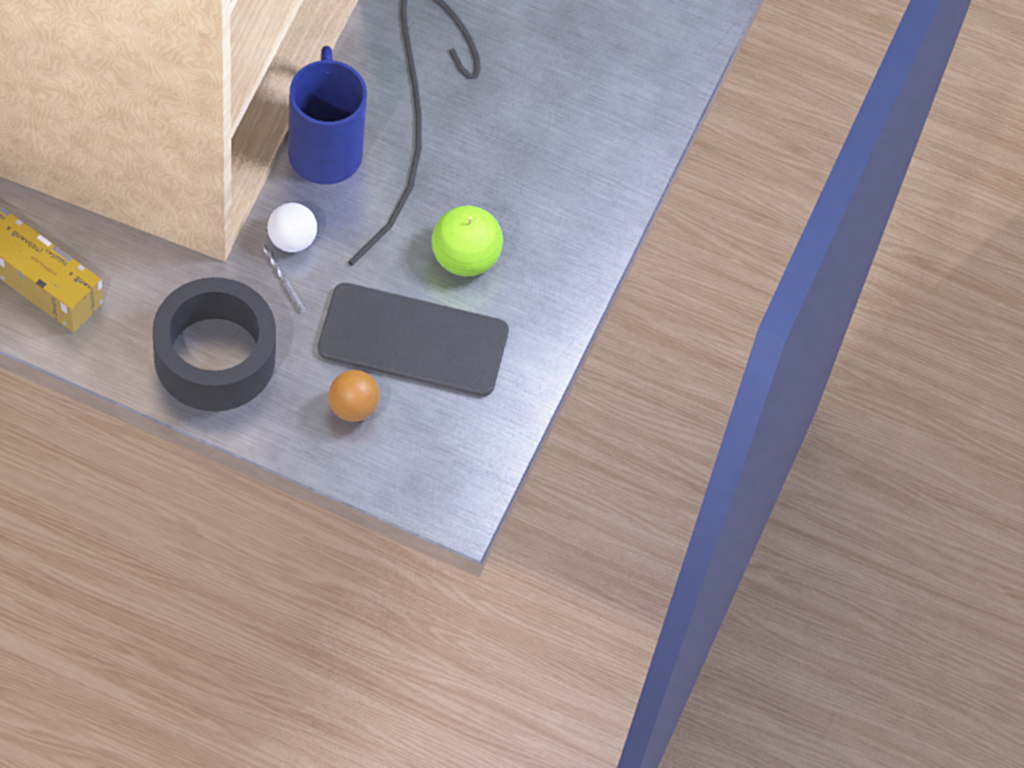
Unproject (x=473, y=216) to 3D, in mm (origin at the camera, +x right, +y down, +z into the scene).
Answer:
(-33, -145, 2551)

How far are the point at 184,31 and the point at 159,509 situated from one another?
1.11 metres

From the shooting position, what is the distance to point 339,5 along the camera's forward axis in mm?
2693

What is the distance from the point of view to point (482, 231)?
2545 mm

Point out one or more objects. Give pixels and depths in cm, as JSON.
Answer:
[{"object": "ball", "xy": [353, 395], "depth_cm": 247.7}]

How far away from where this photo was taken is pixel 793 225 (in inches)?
139.65

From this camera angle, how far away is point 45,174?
2.56 m

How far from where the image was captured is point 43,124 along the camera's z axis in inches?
97.98

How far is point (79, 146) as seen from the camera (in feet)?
8.19

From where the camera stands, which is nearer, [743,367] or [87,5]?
[87,5]

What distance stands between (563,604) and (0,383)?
2.272 feet

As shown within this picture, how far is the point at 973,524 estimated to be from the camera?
11.087 ft

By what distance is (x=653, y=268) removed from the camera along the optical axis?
3.50m

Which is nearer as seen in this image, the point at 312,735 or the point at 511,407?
the point at 511,407

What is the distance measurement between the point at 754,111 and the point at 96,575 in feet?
3.29

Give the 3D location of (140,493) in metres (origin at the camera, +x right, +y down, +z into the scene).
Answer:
(-0.419, 0.123, 3.313)

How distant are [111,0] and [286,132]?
0.37 m

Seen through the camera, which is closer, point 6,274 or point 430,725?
point 6,274
